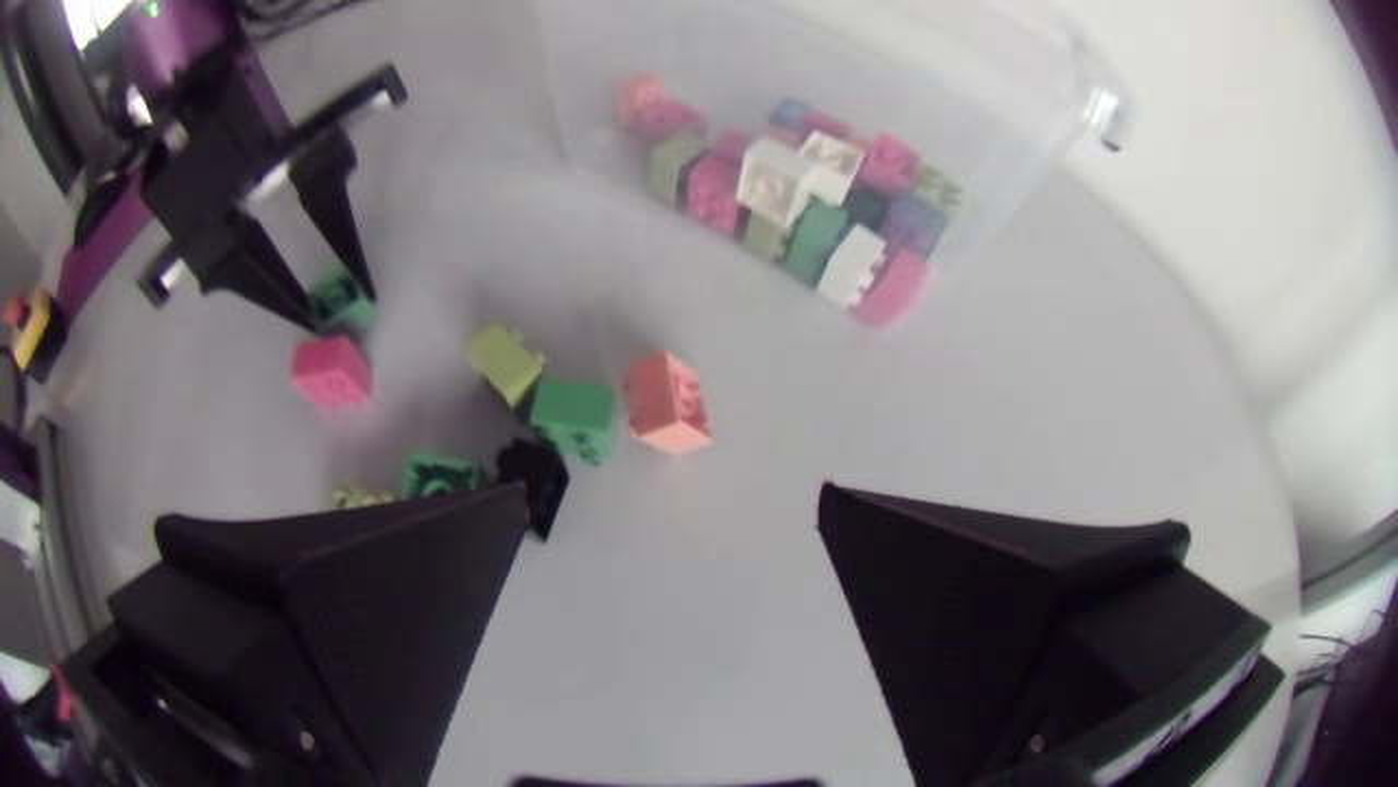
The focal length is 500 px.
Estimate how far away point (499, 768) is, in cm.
14.0
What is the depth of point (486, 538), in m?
0.080
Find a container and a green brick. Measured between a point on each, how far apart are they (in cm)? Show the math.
Container: at (973, 77), depth ≈ 11.5 cm
Green brick: at (575, 405), depth ≈ 18.7 cm
Offset in the image plane ≈ 16.7 cm
Depth offset = 18.7 − 11.5 = 7.2 cm
Distance = √(offset in the image plane² + depth offset²) = √(16.7² + 7.2²) = 18.2 cm
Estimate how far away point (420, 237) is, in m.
0.263
